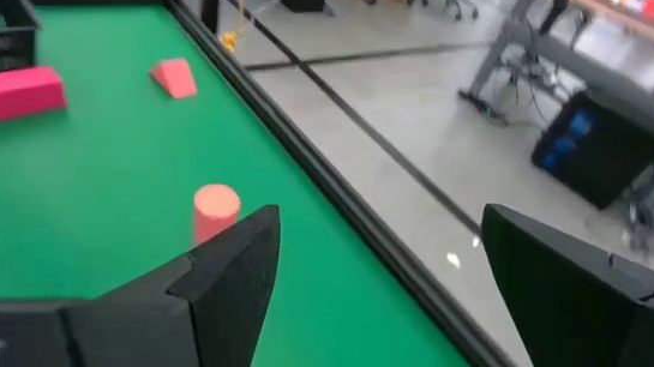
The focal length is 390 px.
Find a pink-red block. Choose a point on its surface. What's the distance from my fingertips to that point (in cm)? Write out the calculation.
Where the fingertips would meet: at (383, 220), depth ≈ 10.9 cm
Pink-red block: at (16, 91), depth ≈ 34.2 cm
Forward = object depth - fingertip depth = 34.2 - 10.9 = 23.3 cm
Right of the fingertips ≈ -30.1 cm
Down from the fingertips ≈ -7.4 cm
Straight-line distance = √(forward² + right² + down²) = √(23.3² + (-30.1)² + (-7.4)²) = 38.8 cm
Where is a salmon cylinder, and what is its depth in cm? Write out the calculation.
Position in the image: (215, 211)
Edges: (193, 214), (238, 214)
Apparent size = 238 - 193 = 45 px
True size ≈ 2.9 cm
Depth = focal length · true size / apparent size = 390 · 2.9 / 45 = 25.1 cm
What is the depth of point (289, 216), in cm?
35.5
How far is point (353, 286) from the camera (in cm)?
31.7
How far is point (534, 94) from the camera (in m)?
2.892
